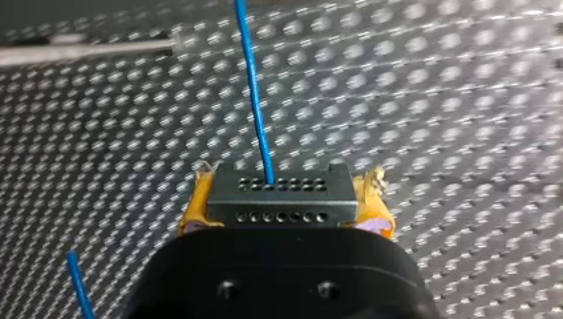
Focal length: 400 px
Farther one, the bench seen at (466, 100) or the connector seen at (279, 190)? Reply in plain English.
Looks like the bench.
Could you check if the surface at (149, 194) is closer to the camera than 200 millimetres?
no
The surface at (122, 293) nearer to the lens than the surface at (169, 197)?
no
Check: the surface at (546, 275) nearer than 410 millimetres to camera?
yes
Looking at this photo, is the surface at (391, 141) or the surface at (55, 196) farther from where the picture was taken? Reply in plain English.
I think the surface at (55, 196).
